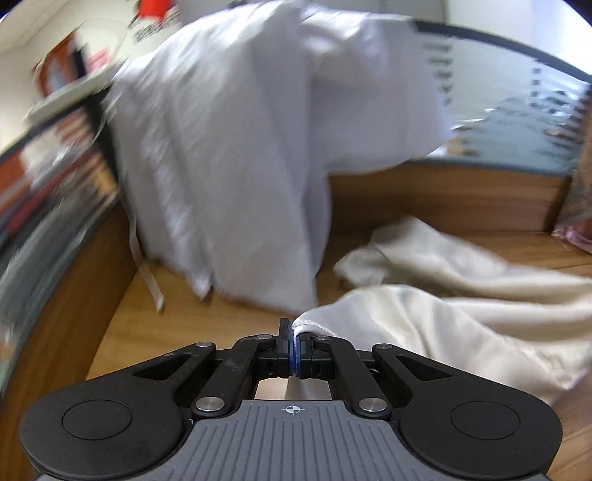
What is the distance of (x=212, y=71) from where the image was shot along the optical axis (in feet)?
0.77

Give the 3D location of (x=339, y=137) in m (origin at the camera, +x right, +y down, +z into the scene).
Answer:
(0.053, -0.144, 0.329)

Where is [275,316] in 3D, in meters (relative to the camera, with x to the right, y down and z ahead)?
(-0.031, 0.093, 0.380)

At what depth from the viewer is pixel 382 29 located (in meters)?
0.23

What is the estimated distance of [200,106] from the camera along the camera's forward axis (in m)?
0.26

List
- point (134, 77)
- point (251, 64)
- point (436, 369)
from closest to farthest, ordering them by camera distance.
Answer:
point (436, 369) → point (251, 64) → point (134, 77)

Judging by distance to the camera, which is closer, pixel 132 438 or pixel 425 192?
pixel 132 438

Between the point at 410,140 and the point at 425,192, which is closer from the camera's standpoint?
the point at 410,140

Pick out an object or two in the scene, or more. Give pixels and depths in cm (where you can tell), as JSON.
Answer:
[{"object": "white garment", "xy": [237, 148], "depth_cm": 26.8}, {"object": "cream satin garment", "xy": [463, 296]}, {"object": "wooden table", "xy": [229, 315], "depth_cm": 39.2}]

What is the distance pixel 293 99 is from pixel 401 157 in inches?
6.80

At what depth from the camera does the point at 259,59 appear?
0.22 meters

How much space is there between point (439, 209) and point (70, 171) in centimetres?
62.2

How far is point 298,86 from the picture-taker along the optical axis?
25.1 centimetres

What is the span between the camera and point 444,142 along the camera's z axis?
0.31 meters

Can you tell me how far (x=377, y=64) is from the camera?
24.1 centimetres

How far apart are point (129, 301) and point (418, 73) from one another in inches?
22.30

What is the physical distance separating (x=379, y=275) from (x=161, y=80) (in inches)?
15.63

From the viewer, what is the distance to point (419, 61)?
243mm
